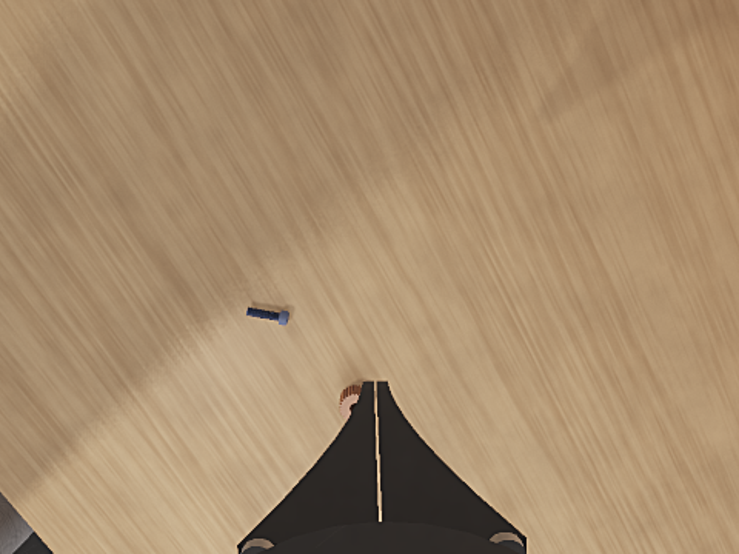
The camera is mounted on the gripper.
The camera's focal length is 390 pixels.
Does the gap between the lens and the bolt near (268, 314) exceed 40 cm? no
What's the range from the camera to the gear near (347, 400), in cm? 32.9 cm, roughly.
Camera-wise, point (107, 536) or point (239, 31), which is closer? Going with point (239, 31).
In this image, is point (396, 266) over 80 cm away from the camera? no
Give me the range from the camera to point (280, 136). I need it in cm. That's 30.5 cm.
If I'm looking through this camera, how far away is point (424, 403), in cm? Roughly 35.3 cm from the viewpoint.
Quick one: depth of point (485, 307), in cm? Roughly 33.9 cm.
